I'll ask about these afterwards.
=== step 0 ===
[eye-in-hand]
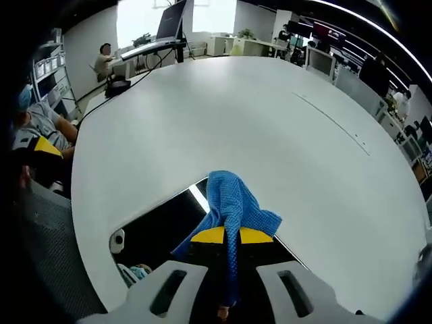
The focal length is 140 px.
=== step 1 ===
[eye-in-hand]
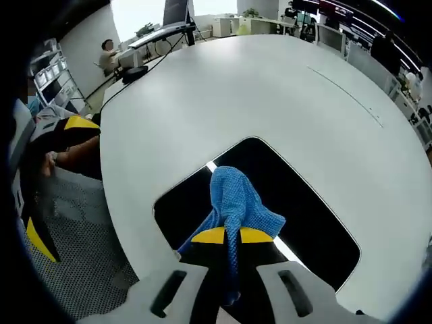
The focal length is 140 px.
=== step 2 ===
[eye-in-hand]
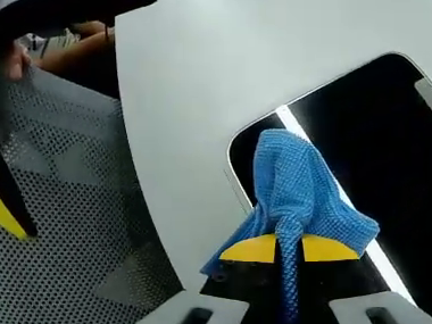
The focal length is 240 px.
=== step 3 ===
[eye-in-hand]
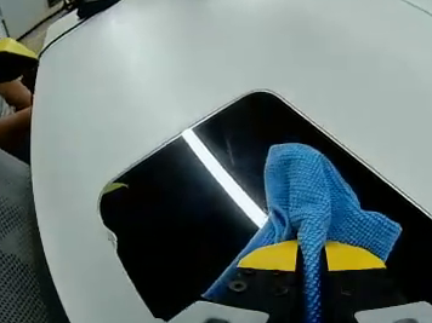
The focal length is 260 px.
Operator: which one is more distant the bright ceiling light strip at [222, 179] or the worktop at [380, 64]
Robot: the worktop
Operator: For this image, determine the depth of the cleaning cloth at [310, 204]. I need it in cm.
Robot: 10.9 cm
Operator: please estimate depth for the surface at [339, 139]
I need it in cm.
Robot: 16.1 cm
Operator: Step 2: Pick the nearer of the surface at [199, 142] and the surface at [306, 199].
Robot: the surface at [306, 199]
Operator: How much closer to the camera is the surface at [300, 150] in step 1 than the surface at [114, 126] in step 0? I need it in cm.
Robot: 5.1 cm
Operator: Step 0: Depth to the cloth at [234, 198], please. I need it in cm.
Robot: 12.1 cm
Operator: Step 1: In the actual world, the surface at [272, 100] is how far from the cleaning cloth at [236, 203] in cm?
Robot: 19.1 cm
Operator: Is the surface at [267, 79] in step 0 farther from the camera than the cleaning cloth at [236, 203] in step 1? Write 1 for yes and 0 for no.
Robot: 1
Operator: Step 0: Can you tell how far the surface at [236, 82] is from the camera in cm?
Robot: 35.2 cm
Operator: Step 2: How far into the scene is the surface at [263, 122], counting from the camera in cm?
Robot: 15.2 cm
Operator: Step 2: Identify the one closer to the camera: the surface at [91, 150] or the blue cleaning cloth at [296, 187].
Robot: the blue cleaning cloth at [296, 187]
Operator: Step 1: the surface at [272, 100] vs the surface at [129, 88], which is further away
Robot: the surface at [129, 88]
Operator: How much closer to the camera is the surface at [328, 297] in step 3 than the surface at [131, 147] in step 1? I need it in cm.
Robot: 12.5 cm
